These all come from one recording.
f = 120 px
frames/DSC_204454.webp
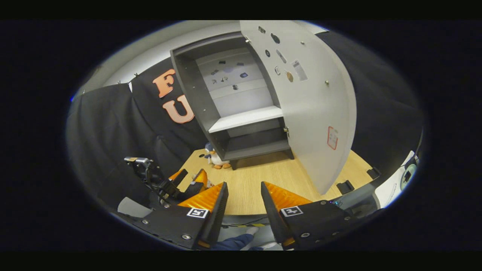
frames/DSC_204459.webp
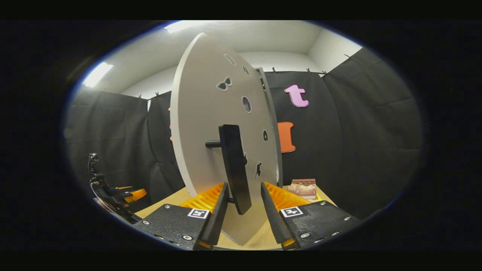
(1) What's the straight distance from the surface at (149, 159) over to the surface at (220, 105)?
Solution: 1.372 m
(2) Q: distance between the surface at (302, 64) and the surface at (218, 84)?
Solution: 1.990 m
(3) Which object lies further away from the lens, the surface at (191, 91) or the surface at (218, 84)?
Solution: the surface at (218, 84)
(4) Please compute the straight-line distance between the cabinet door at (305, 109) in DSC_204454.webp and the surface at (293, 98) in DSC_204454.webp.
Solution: 0.070 m
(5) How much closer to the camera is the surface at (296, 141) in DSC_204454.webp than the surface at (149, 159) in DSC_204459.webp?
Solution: 0.551 m
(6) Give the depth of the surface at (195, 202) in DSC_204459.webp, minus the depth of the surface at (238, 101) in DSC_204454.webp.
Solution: -0.771 m
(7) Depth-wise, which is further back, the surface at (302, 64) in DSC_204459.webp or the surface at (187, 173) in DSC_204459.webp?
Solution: the surface at (302, 64) in DSC_204459.webp
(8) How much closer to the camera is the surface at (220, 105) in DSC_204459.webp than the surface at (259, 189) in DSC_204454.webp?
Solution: 0.361 m
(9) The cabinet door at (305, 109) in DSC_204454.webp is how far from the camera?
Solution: 0.306 m
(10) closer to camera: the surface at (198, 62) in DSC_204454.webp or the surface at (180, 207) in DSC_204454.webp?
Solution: the surface at (180, 207) in DSC_204454.webp
